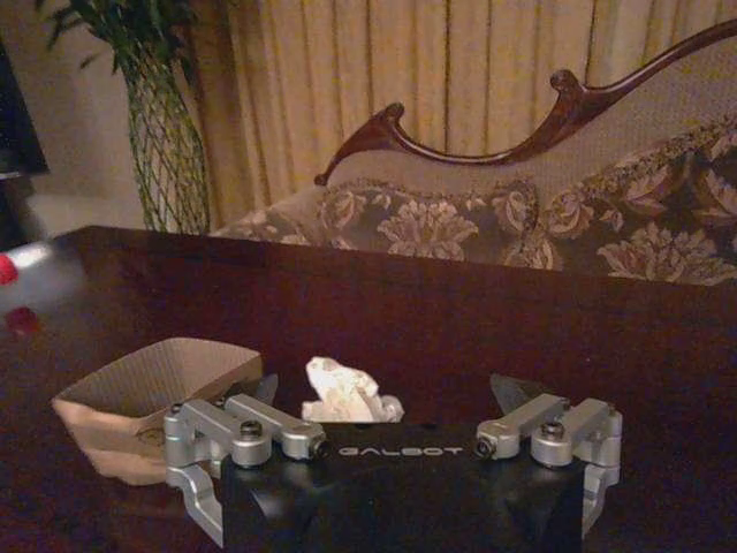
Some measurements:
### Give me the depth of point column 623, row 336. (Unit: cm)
33.5cm

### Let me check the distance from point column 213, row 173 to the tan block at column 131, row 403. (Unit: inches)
104.4in

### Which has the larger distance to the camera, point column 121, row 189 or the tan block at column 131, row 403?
Point column 121, row 189

